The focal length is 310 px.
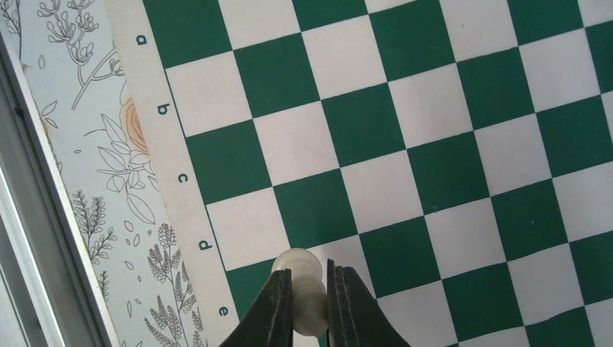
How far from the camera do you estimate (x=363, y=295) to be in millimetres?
71

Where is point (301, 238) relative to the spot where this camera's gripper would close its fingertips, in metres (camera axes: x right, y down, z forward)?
(-0.006, -0.001, 0.071)

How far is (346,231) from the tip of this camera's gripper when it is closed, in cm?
7.4

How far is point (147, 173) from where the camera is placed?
164mm

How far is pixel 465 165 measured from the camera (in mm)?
167

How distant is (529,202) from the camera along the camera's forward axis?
0.169m

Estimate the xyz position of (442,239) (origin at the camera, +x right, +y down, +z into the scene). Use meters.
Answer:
(0.073, 0.034, 0.168)

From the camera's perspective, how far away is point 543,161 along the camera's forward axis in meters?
0.168

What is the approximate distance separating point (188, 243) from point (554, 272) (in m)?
0.201

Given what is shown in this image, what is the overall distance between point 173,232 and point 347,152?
10.3 centimetres

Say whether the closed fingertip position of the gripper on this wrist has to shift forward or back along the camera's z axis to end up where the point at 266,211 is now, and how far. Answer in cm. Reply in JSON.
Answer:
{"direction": "forward", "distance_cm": 7.0}

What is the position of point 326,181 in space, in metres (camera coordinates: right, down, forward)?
(0.010, 0.003, 0.166)

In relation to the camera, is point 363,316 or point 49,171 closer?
point 363,316

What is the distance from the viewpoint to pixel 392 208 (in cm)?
16.7

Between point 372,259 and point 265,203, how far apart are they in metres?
0.065

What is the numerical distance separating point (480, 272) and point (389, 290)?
0.169 feet

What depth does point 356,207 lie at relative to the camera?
0.546 feet

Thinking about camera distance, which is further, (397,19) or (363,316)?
(397,19)

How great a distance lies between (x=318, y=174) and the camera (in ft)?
0.543

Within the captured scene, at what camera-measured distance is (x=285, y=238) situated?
16.6 centimetres

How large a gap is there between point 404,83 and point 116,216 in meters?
0.169

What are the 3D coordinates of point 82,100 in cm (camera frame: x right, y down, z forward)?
(-11.9, -4.0, 16.2)

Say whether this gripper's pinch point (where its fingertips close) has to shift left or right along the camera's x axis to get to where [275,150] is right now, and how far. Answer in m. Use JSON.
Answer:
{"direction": "left", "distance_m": 0.019}

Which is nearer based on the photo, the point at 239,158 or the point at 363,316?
the point at 363,316

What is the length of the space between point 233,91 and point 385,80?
80mm
